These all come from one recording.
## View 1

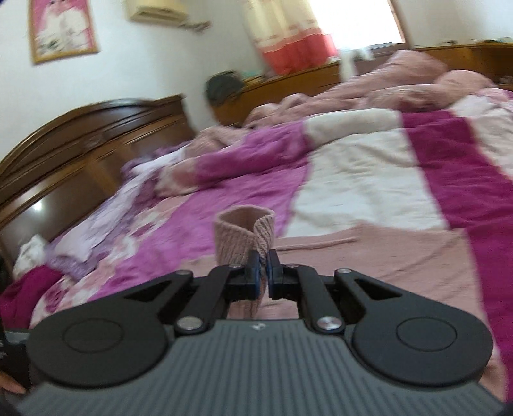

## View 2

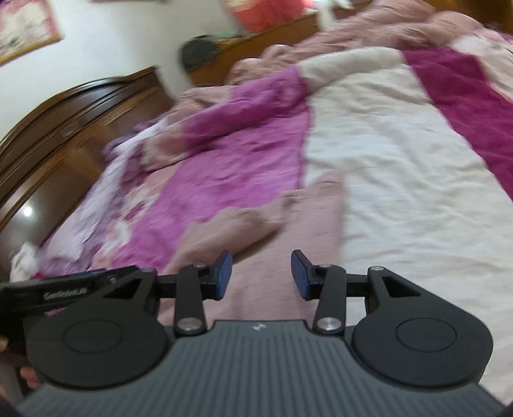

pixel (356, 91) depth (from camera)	46.9 cm
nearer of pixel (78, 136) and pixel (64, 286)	pixel (64, 286)
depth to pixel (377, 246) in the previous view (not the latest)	30.0 cm
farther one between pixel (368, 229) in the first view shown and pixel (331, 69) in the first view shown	pixel (331, 69) in the first view shown
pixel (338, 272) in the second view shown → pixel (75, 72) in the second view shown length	181.5 cm
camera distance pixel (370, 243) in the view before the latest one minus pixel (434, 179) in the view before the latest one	-7.5 cm
